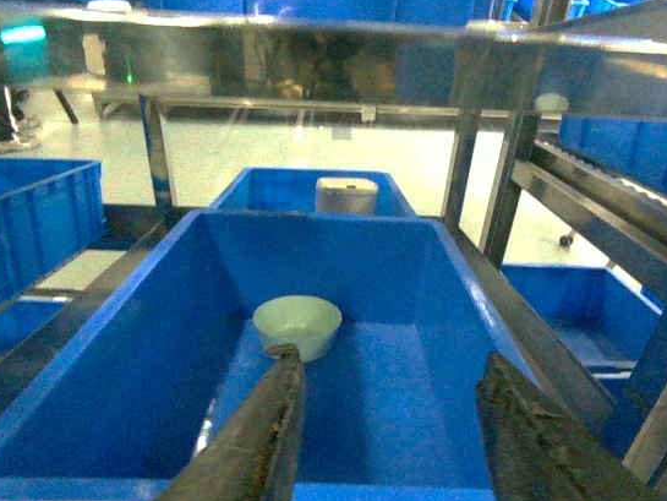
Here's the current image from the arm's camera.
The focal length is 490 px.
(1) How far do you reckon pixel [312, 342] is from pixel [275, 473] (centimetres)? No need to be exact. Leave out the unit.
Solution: 54
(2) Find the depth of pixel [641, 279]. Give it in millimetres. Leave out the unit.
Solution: 575
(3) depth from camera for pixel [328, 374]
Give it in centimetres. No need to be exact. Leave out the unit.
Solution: 63
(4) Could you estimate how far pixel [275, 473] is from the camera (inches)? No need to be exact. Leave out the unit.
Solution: 3
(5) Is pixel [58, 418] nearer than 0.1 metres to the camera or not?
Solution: no
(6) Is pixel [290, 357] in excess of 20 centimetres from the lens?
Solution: no
